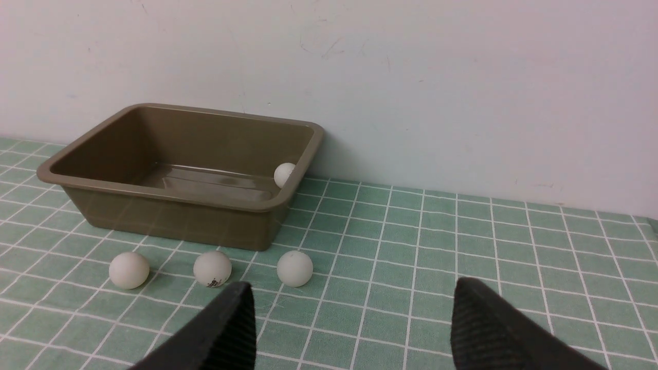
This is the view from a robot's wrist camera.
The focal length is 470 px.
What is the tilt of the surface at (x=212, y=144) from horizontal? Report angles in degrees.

85

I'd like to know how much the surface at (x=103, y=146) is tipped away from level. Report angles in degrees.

78

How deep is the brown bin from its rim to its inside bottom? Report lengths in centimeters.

9

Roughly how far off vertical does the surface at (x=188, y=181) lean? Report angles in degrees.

90

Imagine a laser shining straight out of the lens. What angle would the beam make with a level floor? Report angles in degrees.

32

